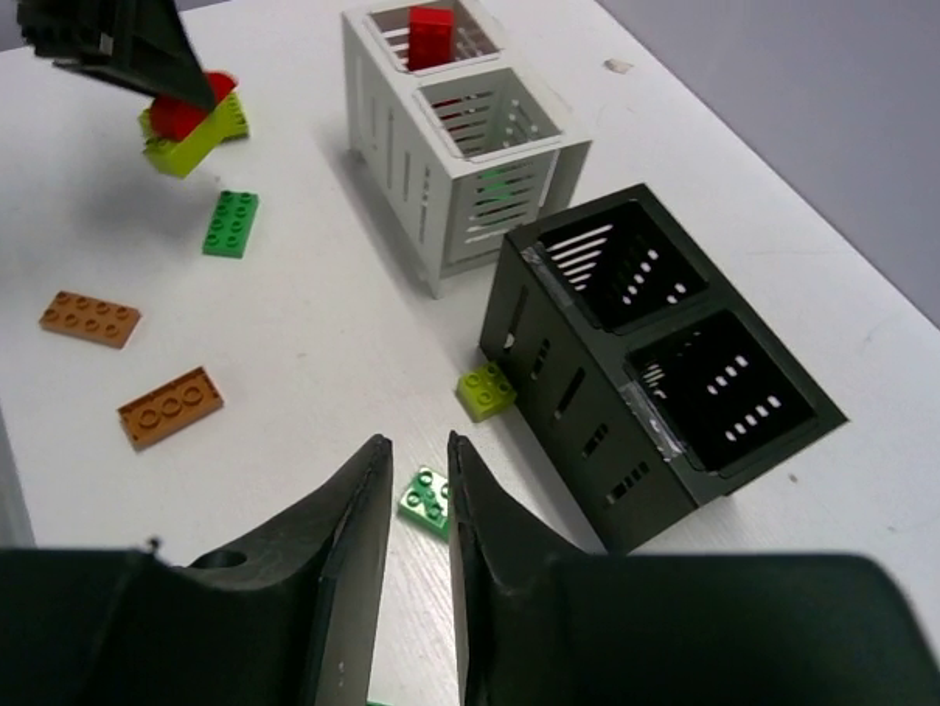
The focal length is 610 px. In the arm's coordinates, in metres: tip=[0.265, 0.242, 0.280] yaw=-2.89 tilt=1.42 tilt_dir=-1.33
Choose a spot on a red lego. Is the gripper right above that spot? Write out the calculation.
Red lego: pixel (432, 24)
Going straight down, the gripper lands at: (395, 626)
Error right in the picture ~ 0.004 m
Error up in the picture ~ 0.377 m
Picture right, in the arm's axes = (cos(yaw), sin(yaw)) = (cos(-2.89), sin(-2.89)) = (-0.969, -0.249)
Picture up, in the arm's axes = (-sin(yaw), cos(yaw)) = (0.249, -0.969)
Move = error right * picture right + error up * picture up = 0.004 * (-0.969, -0.249) + 0.377 * (0.249, -0.969) = (0.090, -0.366) m
Goal = tip + move = (0.265, 0.242) + (0.090, -0.366) = (0.355, -0.124) m
Distance to move = sqrt(0.090**2 + (-0.366)**2) = 0.377 m
Lined up (within 0.02 m)? 0.377 >= 0.02, so no
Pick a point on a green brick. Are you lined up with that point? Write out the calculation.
Green brick: pixel (424, 496)
Going straight down, the gripper lands at: (395, 626)
Error right in the picture ~ 0.015 m
Error up in the picture ~ 0.078 m
Picture right, in the arm's axes = (cos(yaw), sin(yaw)) = (cos(-2.89), sin(-2.89)) = (-0.969, -0.249)
Picture up, in the arm's axes = (-sin(yaw), cos(yaw)) = (0.249, -0.969)
Move = error right * picture right + error up * picture up = 0.015 * (-0.969, -0.249) + 0.078 * (0.249, -0.969) = (0.005, -0.079) m
Goal = tip + move = (0.265, 0.242) + (0.005, -0.079) = (0.270, 0.163) m
Distance to move = sqrt(0.005**2 + (-0.079)**2) = 0.079 m
Lined up (within 0.02 m)? 0.079 >= 0.02, so no
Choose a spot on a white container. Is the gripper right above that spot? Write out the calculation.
White container: pixel (508, 164)
Going straight down, the gripper lands at: (395, 626)
Error right in the picture ~ 0.057 m
Error up in the picture ~ 0.262 m
Picture right, in the arm's axes = (cos(yaw), sin(yaw)) = (cos(-2.89), sin(-2.89)) = (-0.969, -0.249)
Picture up, in the arm's axes = (-sin(yaw), cos(yaw)) = (0.249, -0.969)
Move = error right * picture right + error up * picture up = 0.057 * (-0.969, -0.249) + 0.262 * (0.249, -0.969) = (0.010, -0.268) m
Goal = tip + move = (0.265, 0.242) + (0.010, -0.268) = (0.275, -0.026) m
Distance to move = sqrt(0.010**2 + (-0.268)**2) = 0.268 m
Lined up (within 0.02 m)? 0.268 >= 0.02, so no
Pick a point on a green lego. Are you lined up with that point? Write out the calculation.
Green lego: pixel (232, 221)
Going straight down, the gripper lands at: (395, 626)
Error right in the picture ~ -0.150 m
Error up in the picture ~ 0.307 m
Picture right, in the arm's axes = (cos(yaw), sin(yaw)) = (cos(-2.89), sin(-2.89)) = (-0.969, -0.249)
Picture up, in the arm's axes = (-sin(yaw), cos(yaw)) = (0.249, -0.969)
Move = error right * picture right + error up * picture up = -0.150 * (-0.969, -0.249) + 0.307 * (0.249, -0.969) = (0.222, -0.260) m
Goal = tip + move = (0.265, 0.242) + (0.222, -0.260) = (0.487, -0.018) m
Distance to move = sqrt(0.222**2 + (-0.260)**2) = 0.342 m
Lined up (within 0.02 m)? 0.342 >= 0.02, so no
